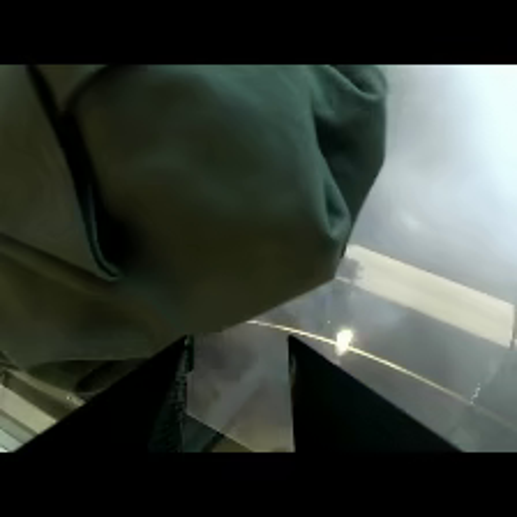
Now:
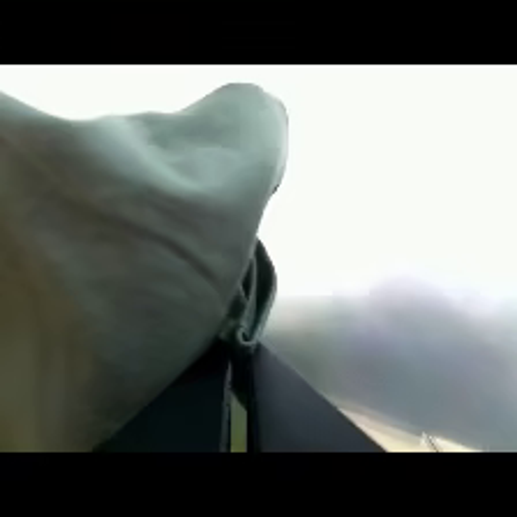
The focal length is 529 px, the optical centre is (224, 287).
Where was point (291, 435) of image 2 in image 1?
on the gripper
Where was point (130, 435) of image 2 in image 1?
on the gripper
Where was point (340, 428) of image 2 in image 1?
on the gripper
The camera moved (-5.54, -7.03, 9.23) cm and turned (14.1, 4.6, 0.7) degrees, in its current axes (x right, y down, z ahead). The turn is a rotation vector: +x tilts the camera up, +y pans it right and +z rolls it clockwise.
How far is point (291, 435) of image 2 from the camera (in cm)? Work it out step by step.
In image 1: it moves with the camera, so can't triangulate
Depth by eye ≈ 10.5 cm
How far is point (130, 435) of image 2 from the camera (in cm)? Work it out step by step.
In image 1: it moves with the camera, so can't triangulate
Depth by eye ≈ 9.9 cm
